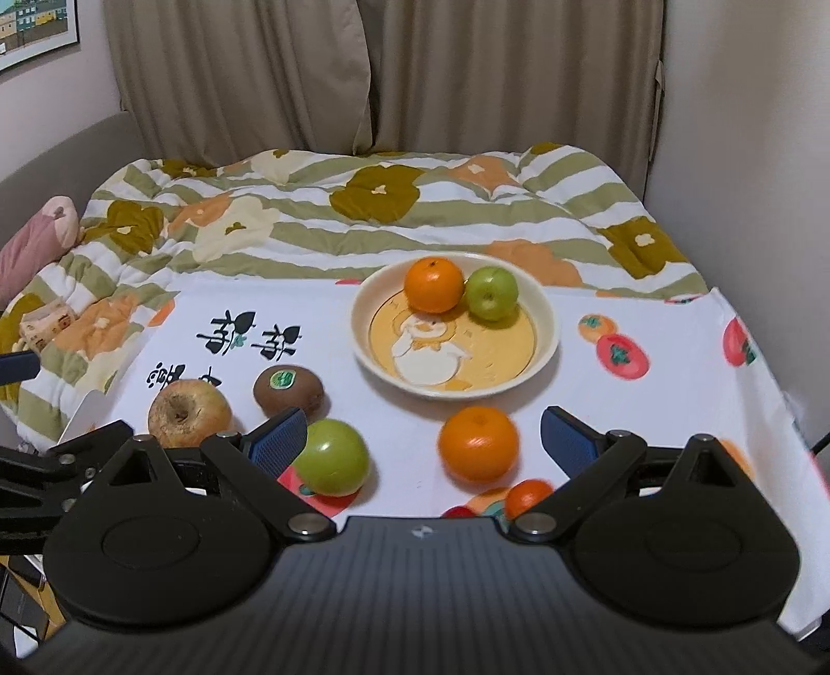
Left or right: in which direction does the fruit-print cloth at pixel column 678, row 371 need to move to be horizontally centred, with the camera kept still? left
Horizontal direction for moving the green apple at pixel column 332, row 465 to the orange at pixel column 480, row 439? (left/right) right
if the fingers only open to 10 cm, is the orange at pixel column 480, row 439 too wide for them? Reply YES or NO. NO.
